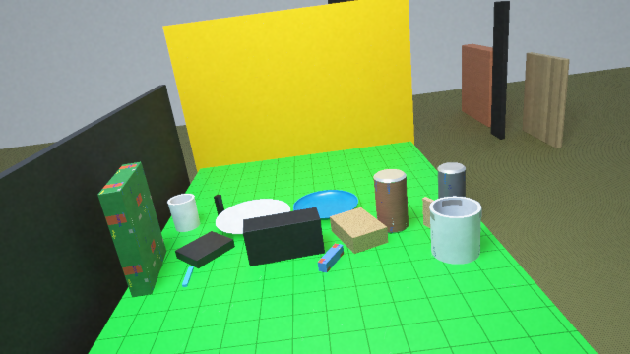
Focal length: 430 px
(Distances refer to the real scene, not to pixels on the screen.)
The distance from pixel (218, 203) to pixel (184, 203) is 3.6 in.
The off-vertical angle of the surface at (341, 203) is 88°.
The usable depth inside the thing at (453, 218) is 3.3 in.
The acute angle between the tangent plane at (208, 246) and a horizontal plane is 1°.
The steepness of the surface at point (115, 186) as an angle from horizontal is 1°.
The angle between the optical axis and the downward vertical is 69°.
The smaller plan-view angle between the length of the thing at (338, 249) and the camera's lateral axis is 60°.
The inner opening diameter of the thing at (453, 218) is 3.1 in.
